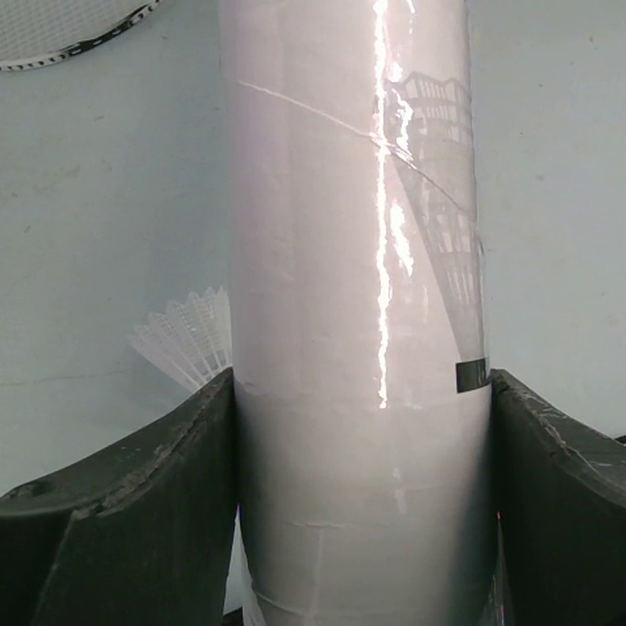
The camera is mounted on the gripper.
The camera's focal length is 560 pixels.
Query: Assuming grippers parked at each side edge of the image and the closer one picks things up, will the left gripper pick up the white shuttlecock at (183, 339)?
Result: yes
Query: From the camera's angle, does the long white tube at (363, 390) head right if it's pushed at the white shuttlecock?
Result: no
